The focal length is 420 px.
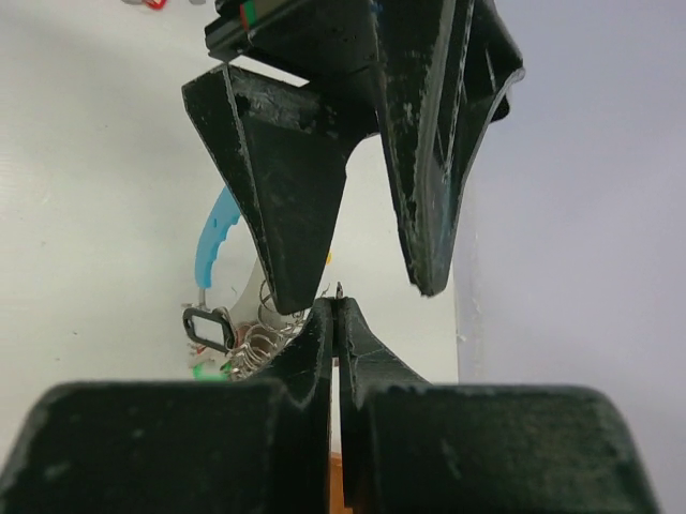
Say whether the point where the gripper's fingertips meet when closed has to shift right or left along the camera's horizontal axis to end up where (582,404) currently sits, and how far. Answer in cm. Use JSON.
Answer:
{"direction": "right", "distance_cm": 2.1}

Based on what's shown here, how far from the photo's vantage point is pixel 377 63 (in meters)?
0.100

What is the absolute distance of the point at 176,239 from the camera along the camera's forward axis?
373mm

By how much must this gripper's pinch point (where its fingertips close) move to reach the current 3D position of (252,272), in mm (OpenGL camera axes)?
(-85, 3, -254)

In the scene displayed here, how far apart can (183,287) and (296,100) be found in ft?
0.891

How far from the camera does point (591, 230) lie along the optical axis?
0.556 meters

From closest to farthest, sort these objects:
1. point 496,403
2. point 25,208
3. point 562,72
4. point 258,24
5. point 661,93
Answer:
point 496,403 → point 258,24 → point 25,208 → point 661,93 → point 562,72

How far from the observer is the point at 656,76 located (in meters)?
0.507

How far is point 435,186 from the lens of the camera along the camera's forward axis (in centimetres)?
10.6

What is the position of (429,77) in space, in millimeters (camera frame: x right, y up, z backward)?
(20, 41, -94)

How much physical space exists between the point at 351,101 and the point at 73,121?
0.265m

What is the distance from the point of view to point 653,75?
50.9 cm

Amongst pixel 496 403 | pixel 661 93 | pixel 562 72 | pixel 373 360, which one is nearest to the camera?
pixel 496 403

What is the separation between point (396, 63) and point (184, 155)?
33.0 centimetres

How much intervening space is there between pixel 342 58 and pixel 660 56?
1.847ft

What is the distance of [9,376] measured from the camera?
28.5 centimetres

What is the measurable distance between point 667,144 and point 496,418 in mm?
617

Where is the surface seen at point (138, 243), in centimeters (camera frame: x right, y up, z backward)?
(-17.2, 1.2, -35.0)

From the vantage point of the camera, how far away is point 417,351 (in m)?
0.600

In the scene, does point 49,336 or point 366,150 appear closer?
point 49,336

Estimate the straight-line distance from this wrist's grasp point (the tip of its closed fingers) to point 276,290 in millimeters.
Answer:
30

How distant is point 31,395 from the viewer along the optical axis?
0.959 feet

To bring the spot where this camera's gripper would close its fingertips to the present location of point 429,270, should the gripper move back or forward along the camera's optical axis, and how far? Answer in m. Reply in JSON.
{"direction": "back", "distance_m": 0.048}

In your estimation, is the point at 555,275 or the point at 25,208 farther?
the point at 555,275

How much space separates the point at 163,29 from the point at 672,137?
0.573 meters

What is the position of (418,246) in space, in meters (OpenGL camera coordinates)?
(0.018, 0.003, -0.101)

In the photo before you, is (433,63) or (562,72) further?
(562,72)
